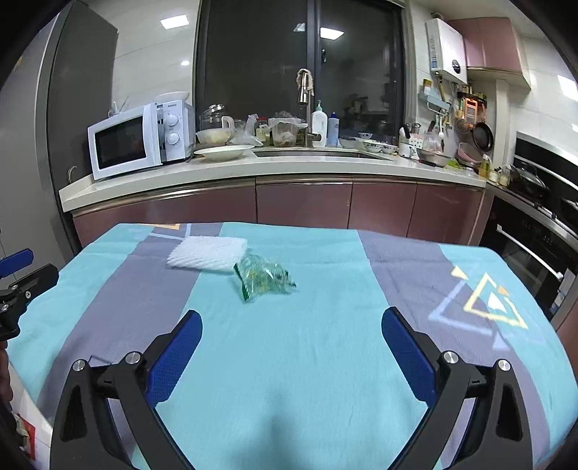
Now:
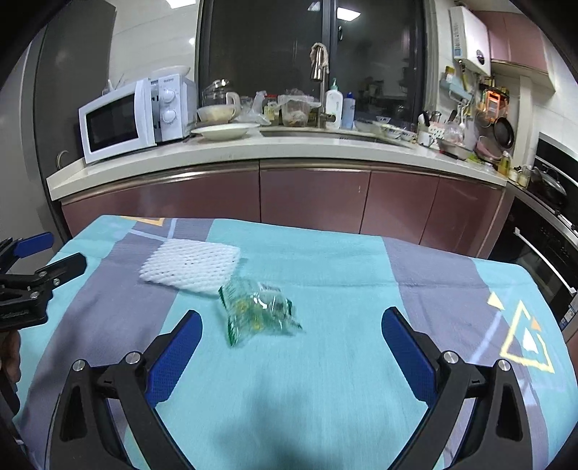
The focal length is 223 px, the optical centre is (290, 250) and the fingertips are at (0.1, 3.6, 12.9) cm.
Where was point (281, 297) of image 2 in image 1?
[280, 267]
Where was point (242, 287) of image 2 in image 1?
[253, 259]
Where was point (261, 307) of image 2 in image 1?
[266, 273]
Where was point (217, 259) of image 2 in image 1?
[230, 247]
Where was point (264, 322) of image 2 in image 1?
[268, 285]
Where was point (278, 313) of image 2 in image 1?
[278, 280]
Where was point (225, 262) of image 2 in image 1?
[236, 249]
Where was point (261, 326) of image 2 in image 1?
[266, 289]
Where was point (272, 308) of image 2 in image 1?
[274, 276]
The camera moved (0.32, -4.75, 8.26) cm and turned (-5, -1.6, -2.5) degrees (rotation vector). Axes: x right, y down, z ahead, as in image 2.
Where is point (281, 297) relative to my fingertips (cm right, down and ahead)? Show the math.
Same point in image 1: (280, 267)
Lens distortion: small
Without the rotation = (280, 267) rotated by (5, 1.6, 2.5) degrees = (286, 247)
Parallax in y = 247 - 297 = -50 px
Pixels from centre = 247 - 250 = -3 px
Depth = (focal length · move down - pixels from centre · move ahead) / parallax = (223 · (-4.75) - (-3) · 8.26) / (-50) = (-1059.25 - (-24.78)) / (-50) = -1034.47 / (-50) = 20.7 cm
Right of the camera = (x - centre x) · depth / focal length = (281 - 290) · 20.7 / 223 = -0.8 cm
Down from the camera = (y - centre y) · depth / focal length = (297 - 250) · 20.7 / 223 = 4.4 cm
From the fingertips = (right, down, depth) - fingertips = (-0.8, 4.4, 20.7) - (0.1, 3.6, 12.9) = (-0.9, 0.8, 7.8) cm
Is that point where the fingertips would close? no
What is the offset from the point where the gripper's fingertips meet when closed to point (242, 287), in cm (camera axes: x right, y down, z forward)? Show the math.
Same point in image 1: (253, 259)
Lens distortion: small
Without the rotation = (253, 259) rotated by (5, 1.6, 2.5) degrees = (259, 238)
Parallax in y = 238 - 287 = -49 px
Pixels from centre = 238 - 250 = -12 px
Depth = (focal length · move down - pixels from centre · move ahead) / parallax = (223 · (-4.75) - (-12) · 8.26) / (-49) = (-1059.25 - (-99.12)) / (-49) = -960.13 / (-49) = 19.6 cm
Right of the camera ≈ -4.4 cm
Down from the camera ≈ 3.3 cm
From the fingertips = (right, down, depth) - fingertips = (-4.4, 3.3, 19.6) - (0.1, 3.6, 12.9) = (-4.5, -0.3, 6.7) cm
Is that point where the fingertips would close? no
